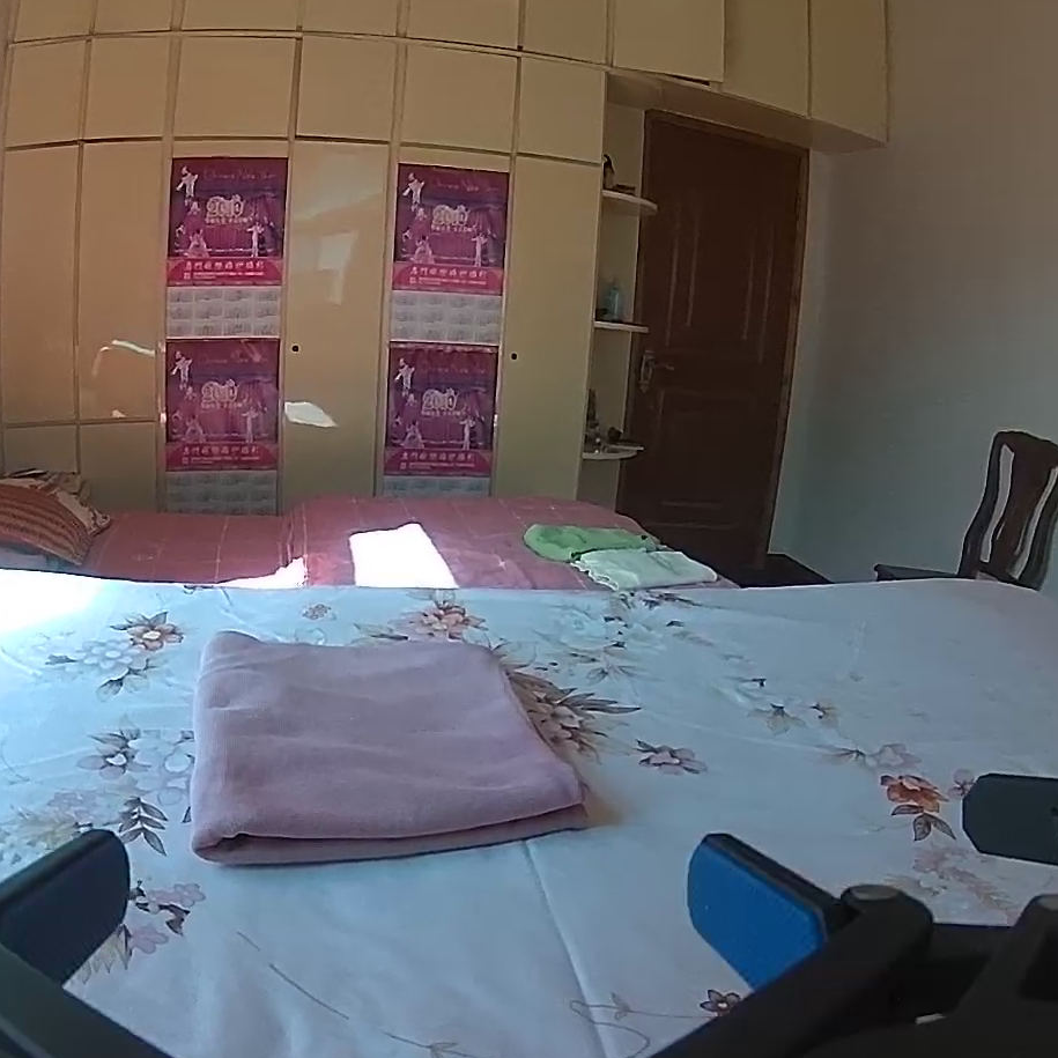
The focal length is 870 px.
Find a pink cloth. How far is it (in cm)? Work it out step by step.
Pixel: (371, 748)
Opposite edges: (194, 747), (570, 761)
Apparent size = √((570 - 194)² + (761 - 747)²) = 376 px
Actual size ≈ 24.4 cm
Distance = focal length · actual size / apparent size = 870 · 24.4 / 376 = 56.5 cm
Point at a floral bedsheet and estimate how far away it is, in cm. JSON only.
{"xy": [782, 696], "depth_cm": 73.5}
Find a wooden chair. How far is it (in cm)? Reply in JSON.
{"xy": [1019, 511], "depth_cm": 235.6}
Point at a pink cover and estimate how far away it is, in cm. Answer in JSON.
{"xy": [319, 546], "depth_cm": 202.2}
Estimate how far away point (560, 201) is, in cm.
270.7
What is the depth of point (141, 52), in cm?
224.0
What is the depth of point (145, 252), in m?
2.532
